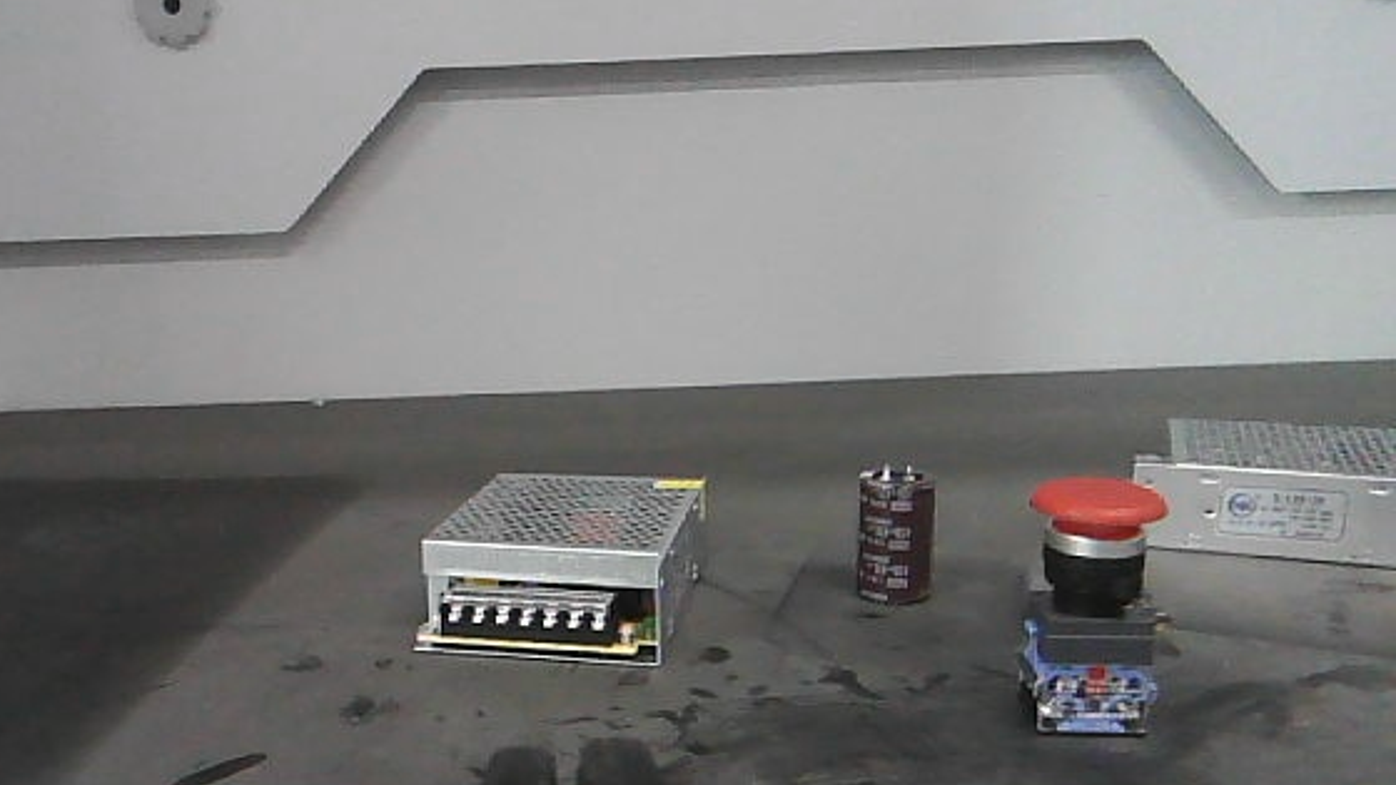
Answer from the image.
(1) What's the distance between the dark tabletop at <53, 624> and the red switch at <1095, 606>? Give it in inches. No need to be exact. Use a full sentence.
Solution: The red switch at <1095, 606> lies at a distance from the dark tabletop at <53, 624> of about 16 inches.
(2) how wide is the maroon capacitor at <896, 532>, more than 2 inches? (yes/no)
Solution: No
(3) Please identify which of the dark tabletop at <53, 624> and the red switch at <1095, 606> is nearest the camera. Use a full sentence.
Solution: Between the red switch at <1095, 606> and the dark tabletop at <53, 624>, the nearer to the camera turns out to be the red switch.
